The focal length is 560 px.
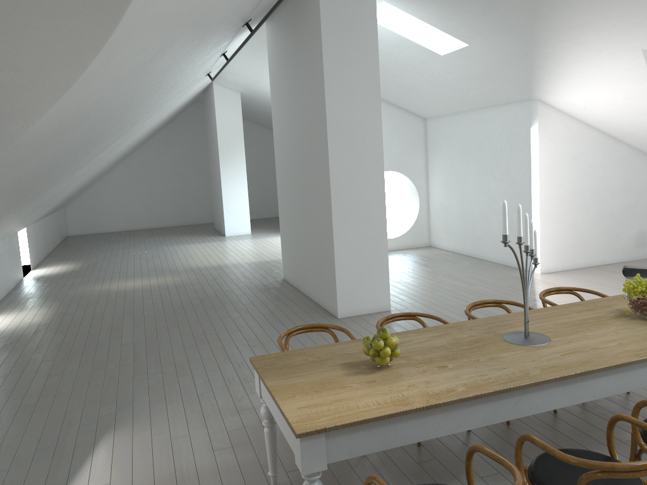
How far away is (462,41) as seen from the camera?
23.3 ft

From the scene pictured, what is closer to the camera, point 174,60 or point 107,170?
point 174,60

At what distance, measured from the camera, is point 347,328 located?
6.39 m

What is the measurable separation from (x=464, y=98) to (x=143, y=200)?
12.3m

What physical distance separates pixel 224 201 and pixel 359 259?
894 cm

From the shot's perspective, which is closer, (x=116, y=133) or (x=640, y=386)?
(x=640, y=386)

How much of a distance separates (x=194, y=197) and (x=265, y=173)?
2.55 m

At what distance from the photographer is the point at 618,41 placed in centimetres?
582

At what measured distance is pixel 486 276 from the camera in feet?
28.0

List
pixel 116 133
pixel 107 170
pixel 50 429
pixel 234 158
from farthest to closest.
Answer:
pixel 107 170, pixel 234 158, pixel 116 133, pixel 50 429

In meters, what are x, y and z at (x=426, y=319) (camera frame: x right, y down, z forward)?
(1.21, 1.09, 6.54)

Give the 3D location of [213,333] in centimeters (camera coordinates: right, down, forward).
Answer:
(-128, 125, 648)

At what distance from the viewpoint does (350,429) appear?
2.45 m

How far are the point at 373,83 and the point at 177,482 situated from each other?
4.82 m

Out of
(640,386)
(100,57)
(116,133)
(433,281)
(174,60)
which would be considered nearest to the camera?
(100,57)

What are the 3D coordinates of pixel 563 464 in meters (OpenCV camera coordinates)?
(1.08, 1.08, 2.53)

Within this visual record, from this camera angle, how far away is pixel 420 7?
6568 millimetres

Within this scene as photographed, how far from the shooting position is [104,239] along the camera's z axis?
16368 millimetres

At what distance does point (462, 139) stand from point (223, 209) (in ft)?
23.9

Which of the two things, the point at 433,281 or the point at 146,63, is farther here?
the point at 433,281

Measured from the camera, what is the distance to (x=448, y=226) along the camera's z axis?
35.8 ft

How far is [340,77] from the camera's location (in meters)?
6.52

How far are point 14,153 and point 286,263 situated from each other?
594cm
